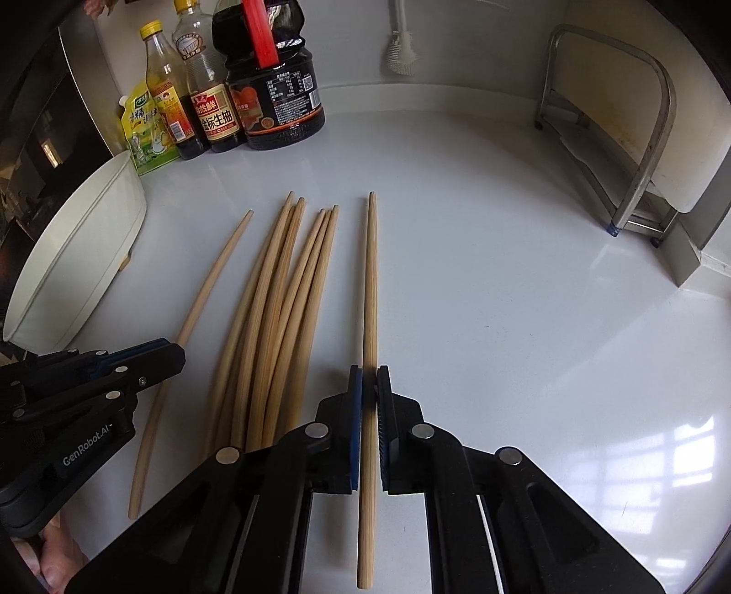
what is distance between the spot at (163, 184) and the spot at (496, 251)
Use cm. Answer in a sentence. The distance separating the spot at (163, 184) and the spot at (496, 251) is roughly 42.1 cm.
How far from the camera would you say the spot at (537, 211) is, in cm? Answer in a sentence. The distance between the lens and the spot at (537, 211) is 18.8 cm.
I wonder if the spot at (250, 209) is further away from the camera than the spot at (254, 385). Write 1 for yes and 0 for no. 1
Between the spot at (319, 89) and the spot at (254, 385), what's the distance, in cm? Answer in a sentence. The vector from the spot at (319, 89) to the spot at (254, 385) has a length of 36.8 cm.
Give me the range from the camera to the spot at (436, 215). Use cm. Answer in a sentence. The spot at (436, 215) lies at roughly 19.1 cm from the camera.
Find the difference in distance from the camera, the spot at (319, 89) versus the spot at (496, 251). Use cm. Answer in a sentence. The spot at (319, 89) is more remote from the camera than the spot at (496, 251) by 11.6 cm.
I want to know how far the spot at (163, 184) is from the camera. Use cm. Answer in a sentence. The distance between the camera and the spot at (163, 184) comes out to 29.3 cm.
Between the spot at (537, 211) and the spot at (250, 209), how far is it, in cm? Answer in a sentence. Between the spot at (250, 209) and the spot at (537, 211), the distance is 24.2 cm.
